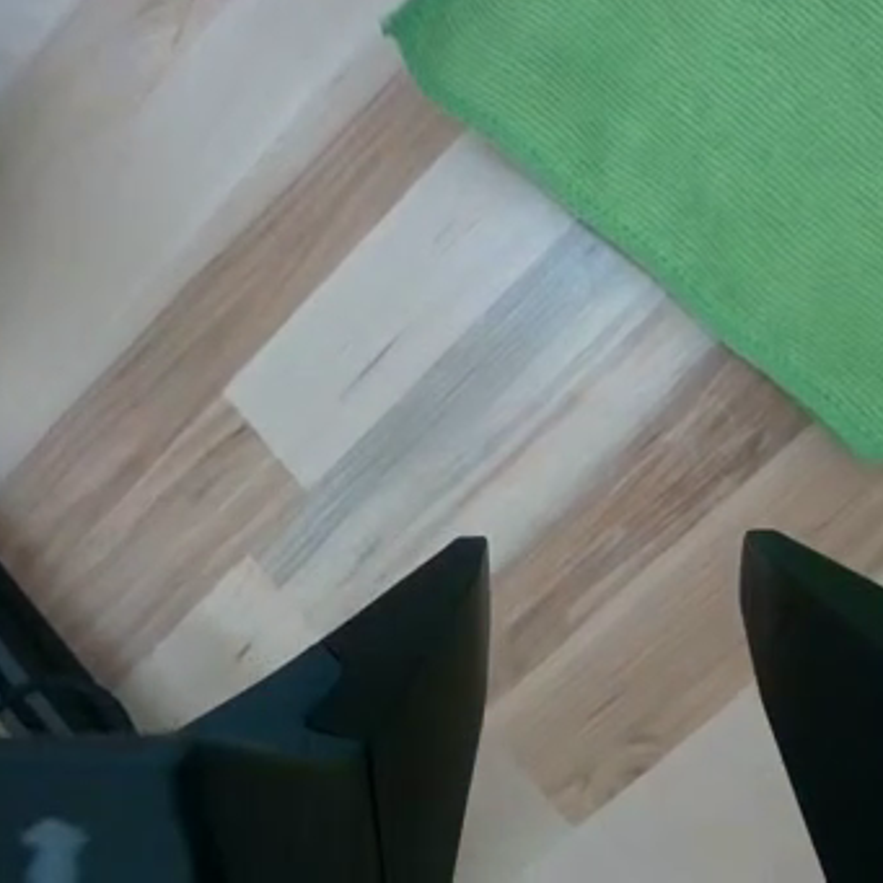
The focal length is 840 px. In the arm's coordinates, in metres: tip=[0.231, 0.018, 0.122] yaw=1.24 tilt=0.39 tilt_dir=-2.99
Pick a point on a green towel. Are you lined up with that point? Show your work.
Green towel: pixel (863, 133)
Where the gripper would land: (658, 487)
Offset right in the image ≈ 0.056 m
Offset up in the image ≈ 0.096 m
Image right, in the arm's axes = (cos(yaw), sin(yaw)) = (cos(1.24), sin(1.24)) = (0.325, 0.946)
Image up, in the arm's axes = (-sin(yaw), cos(yaw)) = (-0.946, 0.325)
Move = offset right × image right + offset up × image up = 0.056 × (0.325, 0.946) + 0.096 × (-0.946, 0.325) = (-0.073, 0.084) m
Target = tip + move = (0.231, 0.018) + (-0.073, 0.084) = (0.158, 0.102) m
Distance to move = √((-0.073)² + 0.084²) = 0.111 m
Lined up (within 0.02 m)? 0.111 ≥ 0.02, so no
